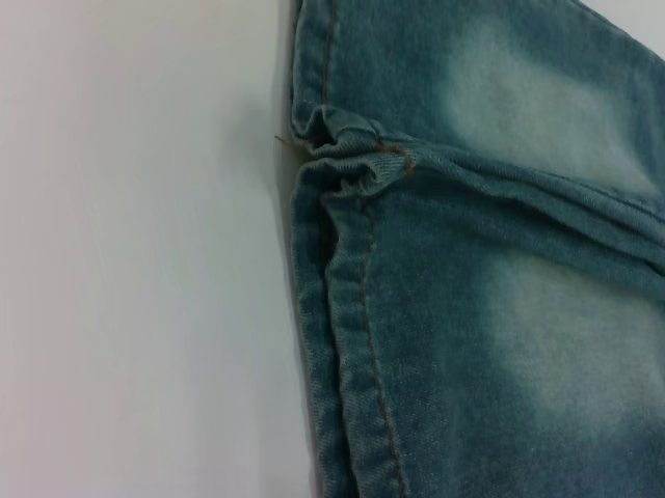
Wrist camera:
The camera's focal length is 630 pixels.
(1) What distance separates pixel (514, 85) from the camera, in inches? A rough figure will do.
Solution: The depth is 13 inches.
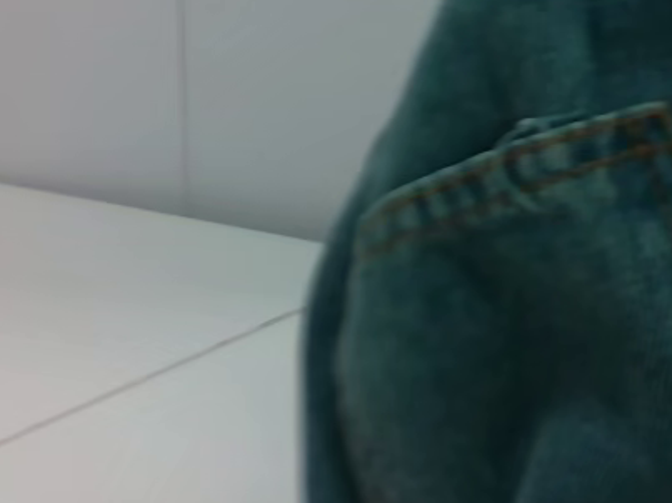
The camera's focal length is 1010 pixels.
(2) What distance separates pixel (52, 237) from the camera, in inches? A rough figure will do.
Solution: The depth is 31 inches.
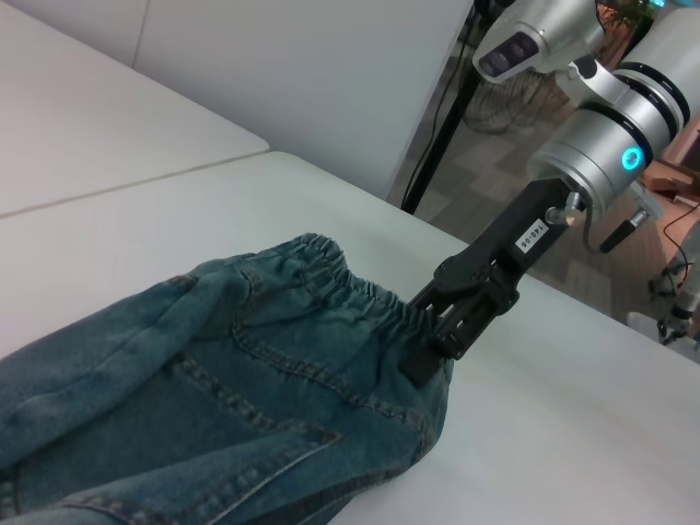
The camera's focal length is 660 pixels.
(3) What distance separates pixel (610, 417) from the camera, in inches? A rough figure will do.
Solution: The depth is 20 inches.
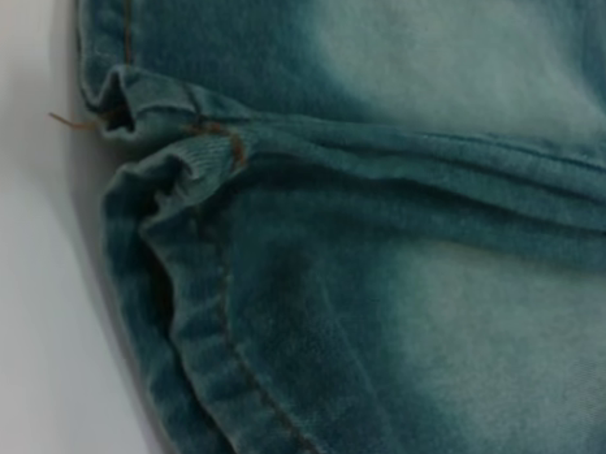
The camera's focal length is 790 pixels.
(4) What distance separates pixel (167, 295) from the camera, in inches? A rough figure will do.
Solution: The depth is 8 inches.
